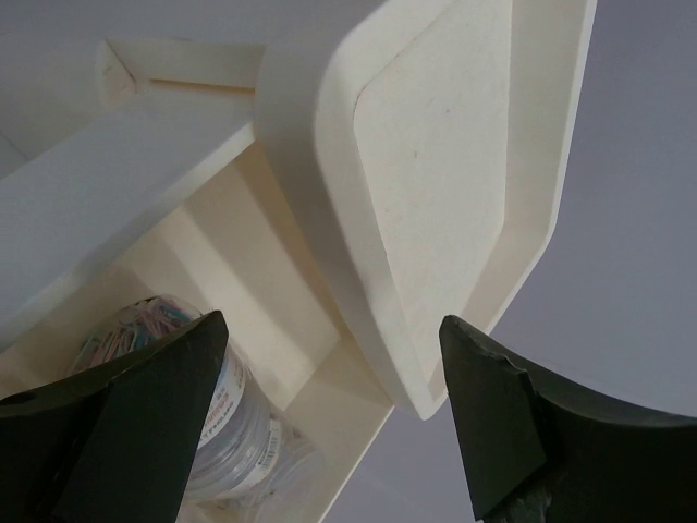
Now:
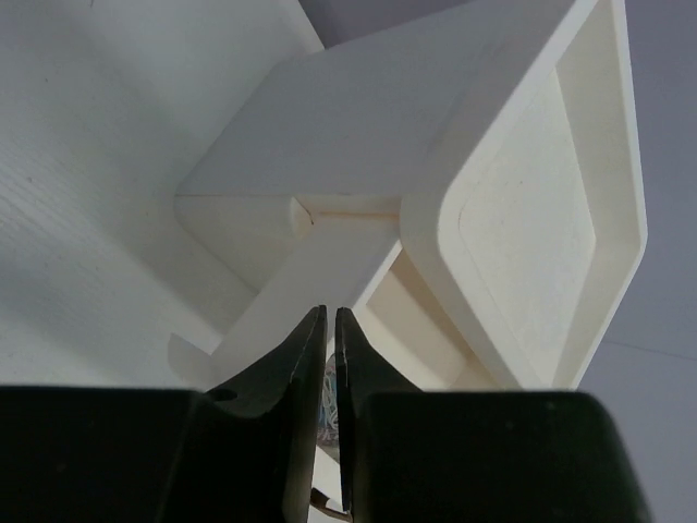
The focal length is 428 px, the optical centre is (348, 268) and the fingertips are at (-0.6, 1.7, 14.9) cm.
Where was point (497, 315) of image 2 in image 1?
[385, 277]
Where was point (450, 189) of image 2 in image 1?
[346, 41]
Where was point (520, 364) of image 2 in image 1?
[403, 349]
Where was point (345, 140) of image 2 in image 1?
out of view
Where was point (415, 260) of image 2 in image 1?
[274, 161]
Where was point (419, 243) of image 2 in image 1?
[284, 128]
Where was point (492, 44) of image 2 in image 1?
out of view
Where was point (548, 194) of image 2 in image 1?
[471, 146]
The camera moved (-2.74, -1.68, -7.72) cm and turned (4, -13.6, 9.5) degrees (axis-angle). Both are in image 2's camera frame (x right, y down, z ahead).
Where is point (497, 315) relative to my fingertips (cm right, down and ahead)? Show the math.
Same point in image 1: (385, 277)
Lens distortion: small
Corrected for the turn = (385, 277) rotated by (-4, 13.6, -9.5) degrees = (495, 293)
Disparity in y = 293 − 315 = -22 px
Pixels from centre = 293 − 268 = 25 px
Depth = (focal length × move down − pixels from centre × move ahead) ÷ disparity = (428 × (-1.68) − 25 × (-7.72)) ÷ (-22) = (-719.04 − (-193)) ÷ (-22) = -526.04 ÷ (-22) = 23.9 cm
Right of the camera = (x − centre x) × depth ÷ focal length = (497 − 348) × 23.9 ÷ 428 = 8.3 cm
Down from the camera = (y − centre y) × depth ÷ focal length = (315 − 268) × 23.9 ÷ 428 = 2.6 cm
Offset = (right, down, depth) − fingertips = (8.3, 2.6, 23.9) − (-0.6, 1.7, 14.9) = (8.9, 0.9, 9.0) cm
Is that point where the fingertips would close? no
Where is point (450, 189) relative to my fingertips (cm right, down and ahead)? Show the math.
Same point in image 1: (346, 41)
Lens distortion: small
Corrected for the turn = (346, 41) rotated by (-4, 13.6, -9.5) degrees = (412, 70)
Disparity in y = 70 − 189 = -119 px
Pixels from centre = 70 − 268 = -198 px
Depth = (focal length × move down − pixels from centre × move ahead) ÷ disparity = (428 × (-1.68) − (-198) × (-7.72)) ÷ (-119) = (-719.04 − 1528.56) ÷ (-119) = -2247.6 ÷ (-119) = 18.9 cm
Right of the camera = (x − centre x) × depth ÷ focal length = (450 − 348) × 18.9 ÷ 428 = 4.5 cm
Down from the camera = (y − centre y) × depth ÷ focal length = (189 − 268) × 18.9 ÷ 428 = -3.5 cm
Offset = (right, down, depth) − fingertips = (4.5, -3.5, 18.9) − (-0.6, 1.7, 14.9) = (5.1, -5.2, 4.0) cm
Is that point where the fingertips would close? no
